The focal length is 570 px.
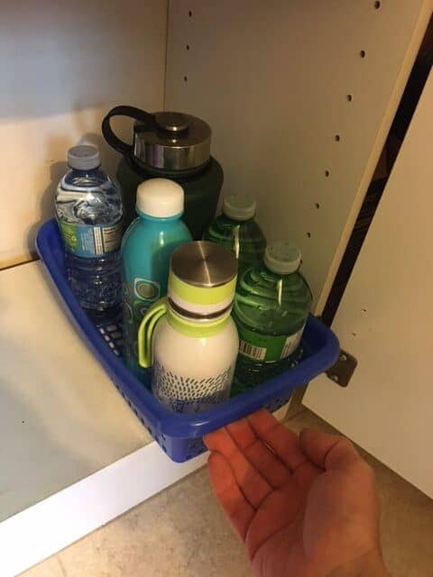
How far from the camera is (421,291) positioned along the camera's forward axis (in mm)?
595

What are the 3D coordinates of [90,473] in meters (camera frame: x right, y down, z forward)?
(-0.14, 0.20, 0.62)

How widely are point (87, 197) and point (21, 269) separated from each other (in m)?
0.22

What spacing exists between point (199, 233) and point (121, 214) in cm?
10

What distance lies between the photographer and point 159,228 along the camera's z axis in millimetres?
569

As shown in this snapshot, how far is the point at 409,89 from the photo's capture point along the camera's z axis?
0.59 meters

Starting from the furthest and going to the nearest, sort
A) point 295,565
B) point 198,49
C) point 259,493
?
point 198,49 → point 259,493 → point 295,565

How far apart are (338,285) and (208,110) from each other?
296mm

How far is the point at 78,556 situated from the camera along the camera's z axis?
71 cm

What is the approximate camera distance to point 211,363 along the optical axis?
1.83 feet

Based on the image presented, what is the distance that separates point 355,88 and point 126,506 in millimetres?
566

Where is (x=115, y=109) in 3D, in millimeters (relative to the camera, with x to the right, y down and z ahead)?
(-118, -208, 659)

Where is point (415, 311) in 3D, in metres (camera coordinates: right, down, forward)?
(0.21, 0.02, 0.61)

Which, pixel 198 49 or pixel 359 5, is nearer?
pixel 359 5

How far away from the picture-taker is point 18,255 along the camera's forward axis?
85 cm

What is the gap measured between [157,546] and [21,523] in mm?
209

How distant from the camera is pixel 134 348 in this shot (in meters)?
0.67

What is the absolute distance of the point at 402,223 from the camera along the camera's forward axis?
0.58 metres

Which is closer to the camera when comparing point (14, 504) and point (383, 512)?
point (14, 504)

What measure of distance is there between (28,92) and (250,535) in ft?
1.93

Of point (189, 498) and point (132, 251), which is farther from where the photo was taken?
point (189, 498)

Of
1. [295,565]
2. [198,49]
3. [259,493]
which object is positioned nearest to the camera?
[295,565]

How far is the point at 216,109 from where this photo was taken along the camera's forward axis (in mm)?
759
